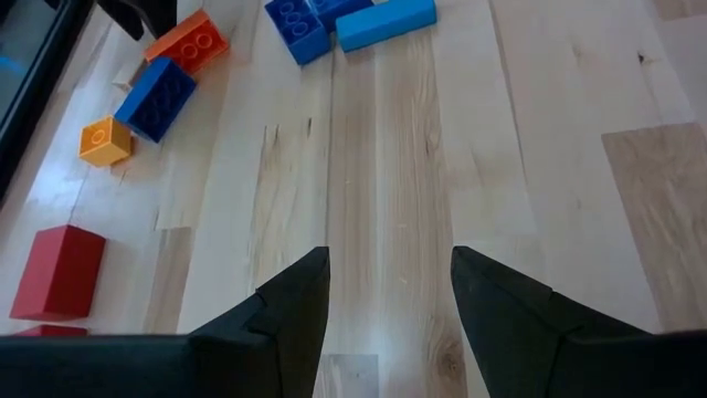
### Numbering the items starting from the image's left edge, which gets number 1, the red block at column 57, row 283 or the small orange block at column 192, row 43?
The red block.

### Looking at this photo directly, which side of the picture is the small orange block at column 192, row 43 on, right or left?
Left.

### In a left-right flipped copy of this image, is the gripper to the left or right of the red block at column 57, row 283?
Left.

